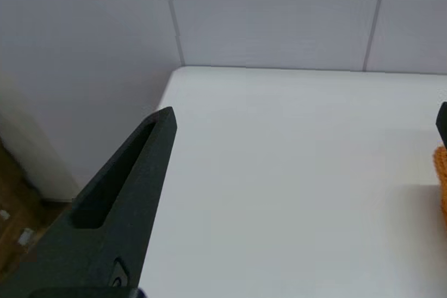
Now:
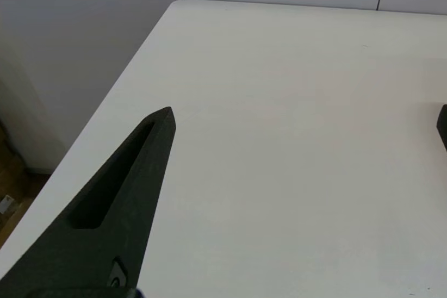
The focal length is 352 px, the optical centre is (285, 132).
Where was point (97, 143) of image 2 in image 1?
hidden
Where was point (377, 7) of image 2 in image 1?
[364, 68]
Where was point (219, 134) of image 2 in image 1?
[221, 229]
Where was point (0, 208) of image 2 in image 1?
[21, 240]
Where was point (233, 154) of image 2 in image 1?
[233, 251]
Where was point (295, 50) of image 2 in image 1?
[286, 127]
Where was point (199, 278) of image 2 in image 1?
out of view
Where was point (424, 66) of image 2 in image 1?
[404, 139]
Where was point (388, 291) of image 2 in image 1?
out of view
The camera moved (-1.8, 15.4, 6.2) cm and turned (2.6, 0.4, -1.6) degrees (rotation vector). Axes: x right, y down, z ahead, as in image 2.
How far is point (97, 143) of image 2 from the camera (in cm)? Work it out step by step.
Same point in image 1: hidden, so can't triangulate
Depth by eye ≈ 39.9 cm
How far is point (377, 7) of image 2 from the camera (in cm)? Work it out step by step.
Same point in image 1: (364, 68)
Lens distortion: small
With the camera's turn undone = (364, 68) rotated by (-2.6, -0.4, 1.6) degrees = (362, 87)
Parallax in y = 87 − 7 = 80 px
Pixels from centre = 87 − 132 = -45 px
Depth = (focal length × move down − pixels from centre × move ahead) / parallax = (352 × 15.4 − (-45) × 6.2) / 80 = (5420.8 − (-279)) / 80 = 5699.8 / 80 = 71.2 cm
